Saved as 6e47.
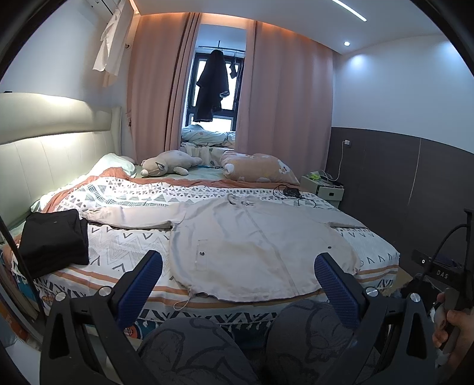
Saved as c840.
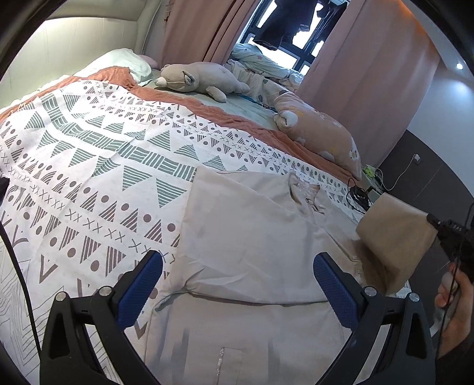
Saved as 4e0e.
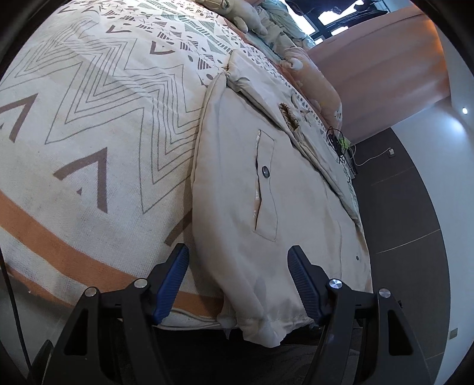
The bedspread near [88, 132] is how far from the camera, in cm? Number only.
9

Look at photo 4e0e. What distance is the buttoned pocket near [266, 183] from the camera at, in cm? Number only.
20

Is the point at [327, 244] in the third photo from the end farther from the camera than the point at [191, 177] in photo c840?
Yep

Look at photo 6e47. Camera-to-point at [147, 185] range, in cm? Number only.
107

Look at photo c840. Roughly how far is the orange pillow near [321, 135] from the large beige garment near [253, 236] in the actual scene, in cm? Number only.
79

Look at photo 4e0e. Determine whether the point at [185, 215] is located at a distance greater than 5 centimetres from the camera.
Yep

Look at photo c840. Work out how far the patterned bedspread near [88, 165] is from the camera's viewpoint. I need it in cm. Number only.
28

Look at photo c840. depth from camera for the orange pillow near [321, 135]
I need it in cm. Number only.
87

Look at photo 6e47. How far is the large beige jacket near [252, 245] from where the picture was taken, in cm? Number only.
59

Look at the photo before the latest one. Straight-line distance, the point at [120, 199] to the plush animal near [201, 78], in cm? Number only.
84

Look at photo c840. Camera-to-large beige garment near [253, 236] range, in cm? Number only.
33

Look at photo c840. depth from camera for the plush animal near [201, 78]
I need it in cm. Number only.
83

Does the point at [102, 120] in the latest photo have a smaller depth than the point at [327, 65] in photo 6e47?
Yep

